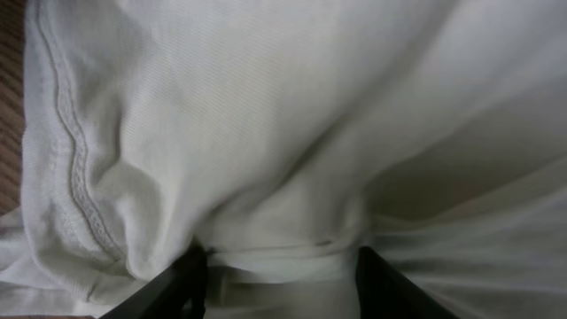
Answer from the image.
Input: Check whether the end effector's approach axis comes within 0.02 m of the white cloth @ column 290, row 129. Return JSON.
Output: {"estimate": false}
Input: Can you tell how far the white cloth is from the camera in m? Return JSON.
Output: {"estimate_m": 0.086}
